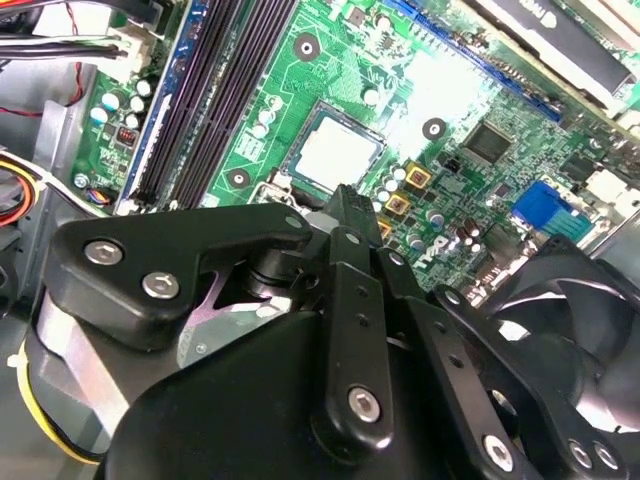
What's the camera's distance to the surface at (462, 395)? 7.5 centimeters.
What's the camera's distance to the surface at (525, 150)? 20.9 centimeters.
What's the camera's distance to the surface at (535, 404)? 9.3 centimeters.
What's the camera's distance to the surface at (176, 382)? 6.0 centimeters.
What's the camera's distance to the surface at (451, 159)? 20.6 centimeters.
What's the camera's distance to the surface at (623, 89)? 12.7 centimeters.
